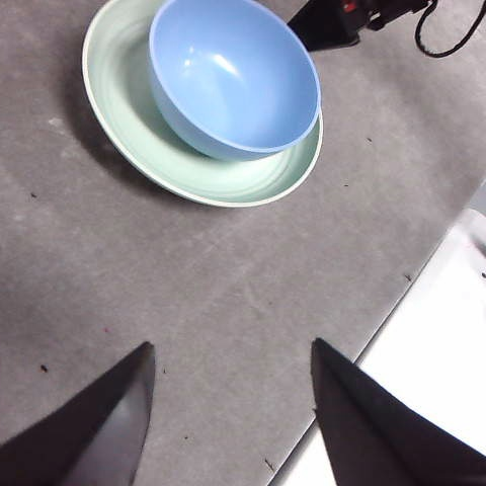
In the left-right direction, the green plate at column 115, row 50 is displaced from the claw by 10.1 centimetres left.
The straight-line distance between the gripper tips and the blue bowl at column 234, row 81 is 35.3 centimetres.
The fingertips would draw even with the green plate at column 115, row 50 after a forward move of 31.7 centimetres.
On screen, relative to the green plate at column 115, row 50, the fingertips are lower.
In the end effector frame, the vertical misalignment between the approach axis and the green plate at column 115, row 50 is 8.8 centimetres up.
